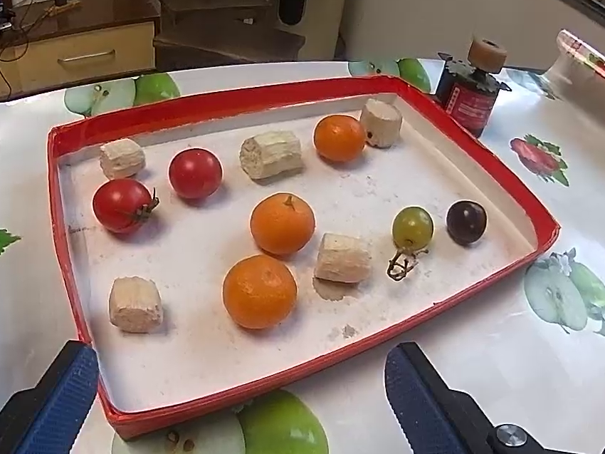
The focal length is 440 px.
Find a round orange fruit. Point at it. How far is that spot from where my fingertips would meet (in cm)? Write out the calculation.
Where the fingertips would meet: pixel (242, 350), depth ≈ 12.9 cm
Round orange fruit: pixel (340, 135), depth ≈ 29.0 cm
Forward = object depth - fingertip depth = 29.0 - 12.9 = 16.1 cm
Right of the fingertips ≈ 6.8 cm
Down from the fingertips ≈ -10.0 cm
Distance = √(forward² + right² + down²) = √(16.1² + 6.8² + (-10.0)²) = 20.1 cm
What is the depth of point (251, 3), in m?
1.416
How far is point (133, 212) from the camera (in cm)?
23.0
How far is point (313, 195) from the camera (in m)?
0.283
